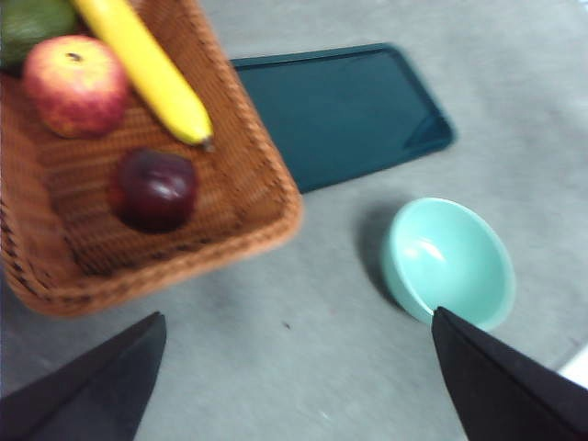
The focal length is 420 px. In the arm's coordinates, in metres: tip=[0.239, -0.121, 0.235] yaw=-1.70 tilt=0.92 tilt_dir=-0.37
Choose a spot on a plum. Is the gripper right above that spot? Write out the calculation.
Plum: pixel (154, 188)
Going straight down, the gripper lands at: (214, 408)
Offset right in the picture ≈ -0.061 m
Offset up in the picture ≈ 0.123 m
Picture right, in the arm's axes = (cos(yaw), sin(yaw)) = (cos(-1.70), sin(-1.70)) = (-0.129, -0.992)
Picture up, in the arm's axes = (-sin(yaw), cos(yaw)) = (0.992, -0.129)
Move = offset right × picture right + offset up × picture up = -0.061 × (-0.129, -0.992) + 0.123 × (0.992, -0.129) = (0.130, 0.045) m
Goal = tip + move = (0.239, -0.121) + (0.130, 0.045) = (0.369, -0.076) m
Length of the move = √(0.130² + 0.045²) = 0.138 m
Lined up (within 0.02 m)? 0.138 ≥ 0.02, so no
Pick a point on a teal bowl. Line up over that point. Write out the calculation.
Teal bowl: pixel (450, 262)
Going straight down, the gripper lands at: (214, 408)
Offset right in the picture ≈ 0.225 m
Offset up in the picture ≈ 0.142 m
Picture right, in the arm's axes = (cos(yaw), sin(yaw)) = (cos(-1.70), sin(-1.70)) = (-0.129, -0.992)
Picture up, in the arm's axes = (-sin(yaw), cos(yaw)) = (0.992, -0.129)
Move = offset right × picture right + offset up × picture up = 0.225 × (-0.129, -0.992) + 0.142 × (0.992, -0.129) = (0.112, -0.242) m
Goal = tip + move = (0.239, -0.121) + (0.112, -0.242) = (0.351, -0.363) m
Length of the move = √(0.112² + (-0.242)²) = 0.267 m
Lined up before moving (within 0.02 m)? 0.267 ≥ 0.02, so no
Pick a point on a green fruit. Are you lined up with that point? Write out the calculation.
Green fruit: pixel (32, 22)
Going straight down, the gripper lands at: (214, 408)
Offset right in the picture ≈ -0.170 m
Offset up in the picture ≈ 0.249 m
Picture right, in the arm's axes = (cos(yaw), sin(yaw)) = (cos(-1.70), sin(-1.70)) = (-0.129, -0.992)
Picture up, in the arm's axes = (-sin(yaw), cos(yaw)) = (0.992, -0.129)
Move = offset right × picture right + offset up × picture up = -0.170 × (-0.129, -0.992) + 0.249 × (0.992, -0.129) = (0.269, 0.137) m
Goal = tip + move = (0.239, -0.121) + (0.269, 0.137) = (0.508, 0.016) m
Length of the move = √(0.269² + 0.137²) = 0.302 m
Lined up (within 0.02 m)? 0.302 ≥ 0.02, so no
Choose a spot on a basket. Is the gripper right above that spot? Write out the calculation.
Basket: pixel (267, 156)
Going straight down, the gripper lands at: (214, 408)
Offset right in the picture ≈ 0.016 m
Offset up in the picture ≈ 0.175 m
Picture right, in the arm's axes = (cos(yaw), sin(yaw)) = (cos(-1.70), sin(-1.70)) = (-0.129, -0.992)
Picture up, in the arm's axes = (-sin(yaw), cos(yaw)) = (0.992, -0.129)
Move = offset right × picture right + offset up × picture up = 0.016 × (-0.129, -0.992) + 0.175 × (0.992, -0.129) = (0.172, -0.038) m
Goal = tip + move = (0.239, -0.121) + (0.172, -0.038) = (0.411, -0.159) m
Length of the move = √(0.172² + (-0.038)²) = 0.176 m
Lined up (within 0.02 m)? 0.176 ≥ 0.02, so no
